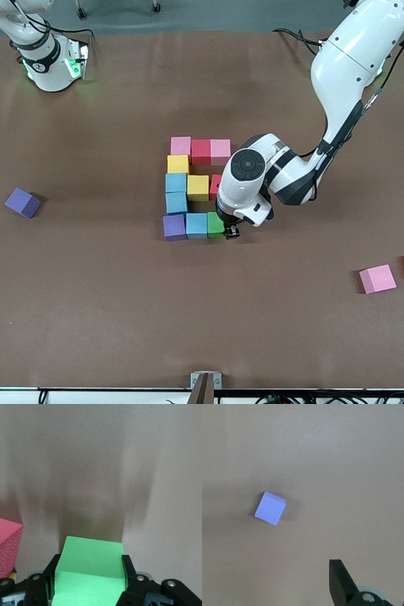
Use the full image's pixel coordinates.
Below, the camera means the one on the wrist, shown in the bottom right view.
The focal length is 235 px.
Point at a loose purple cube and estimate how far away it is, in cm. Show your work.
Position in the image: (270, 508)
Edges: (265, 520), (276, 495)
Size in the image = √((276 - 265)² + (520 - 495)²) = 27 px
Real size ≈ 7.0 cm
Distance = focal length × real size / size in the image = 235 × 7.0 / 27 = 60.9 cm
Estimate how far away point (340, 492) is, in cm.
63.3
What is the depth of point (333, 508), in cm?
63.8
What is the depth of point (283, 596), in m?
0.670
